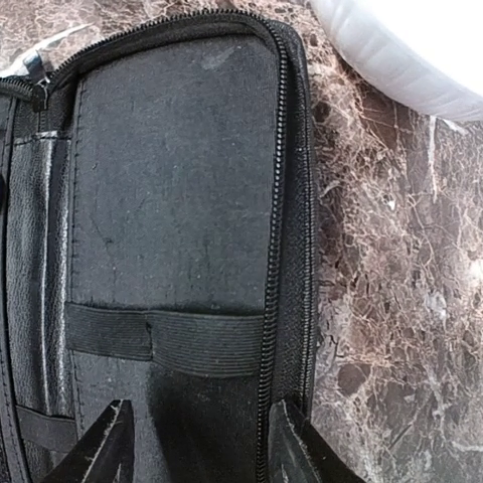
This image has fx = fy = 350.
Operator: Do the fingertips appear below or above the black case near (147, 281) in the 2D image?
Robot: In the 2D image, the fingertips are below the black case near (147, 281).
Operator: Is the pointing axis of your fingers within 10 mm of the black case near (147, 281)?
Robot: no
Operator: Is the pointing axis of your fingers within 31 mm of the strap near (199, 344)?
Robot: yes
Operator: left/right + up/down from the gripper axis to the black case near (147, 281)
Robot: Shift 0.7 in to the left and 1.0 in up.
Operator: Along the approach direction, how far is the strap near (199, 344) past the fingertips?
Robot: 0.7 in.
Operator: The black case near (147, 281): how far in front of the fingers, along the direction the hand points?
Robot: I'd say 1.4 in.
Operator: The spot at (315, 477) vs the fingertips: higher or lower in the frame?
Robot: The spot at (315, 477) is lower in the frame.
